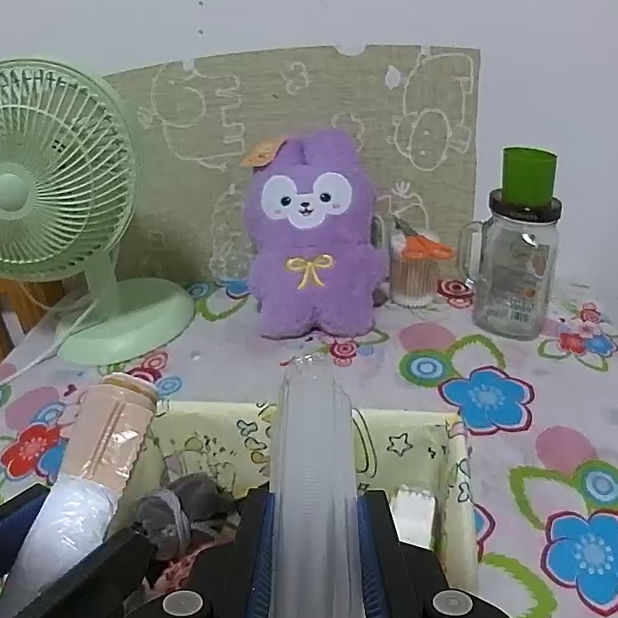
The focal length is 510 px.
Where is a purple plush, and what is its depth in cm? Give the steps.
Pixel: (315, 272)
Edge pixels: (252, 239), (370, 230)
Apparent size = sqrt((370 - 252)**2 + (239 - 230)**2) = 118 px
Real size ~ 11.9 cm
Distance from the camera = focal length * real size / apparent size = 510 * 11.9 / 118 = 51.4 cm
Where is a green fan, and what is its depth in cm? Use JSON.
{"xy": [30, 168], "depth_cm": 34.1}
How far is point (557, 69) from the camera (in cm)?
43.9
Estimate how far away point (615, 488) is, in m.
0.326
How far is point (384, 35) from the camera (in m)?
0.447
